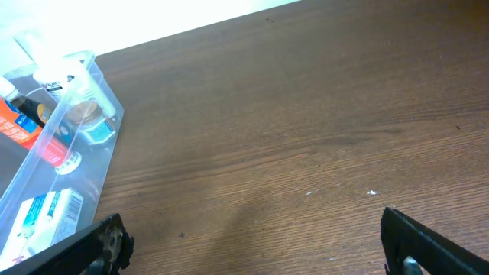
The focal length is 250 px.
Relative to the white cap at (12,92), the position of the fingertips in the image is lower.
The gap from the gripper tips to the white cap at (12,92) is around 34.8 centimetres.
